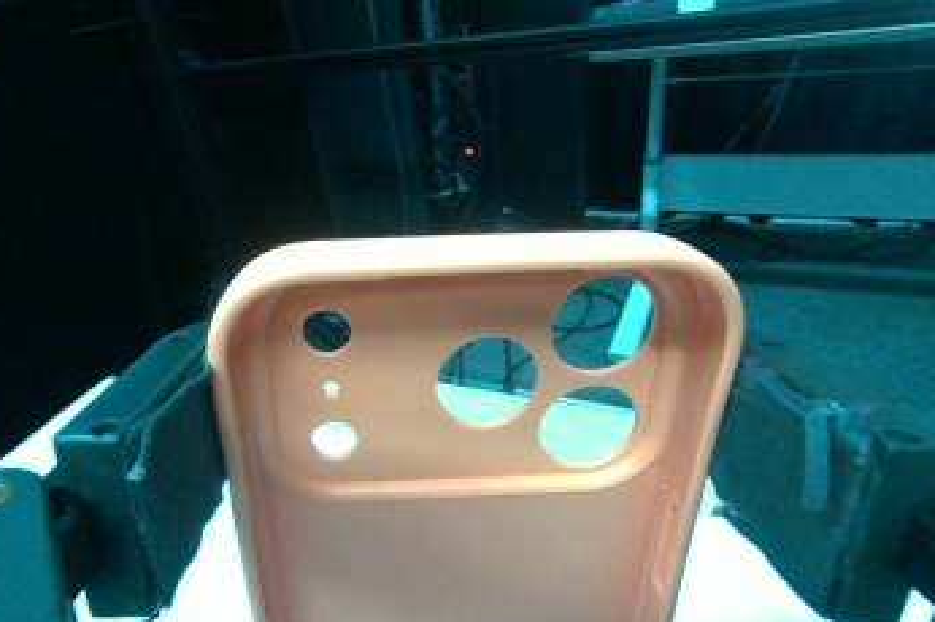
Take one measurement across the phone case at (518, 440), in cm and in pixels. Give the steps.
Actual span ≈ 7.3 cm
Opposite edges: (222, 440), (712, 440)
Apparent span = 712 - 222 = 490 px
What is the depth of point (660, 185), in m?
1.555
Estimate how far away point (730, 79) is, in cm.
147.6
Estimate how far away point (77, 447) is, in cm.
6.5
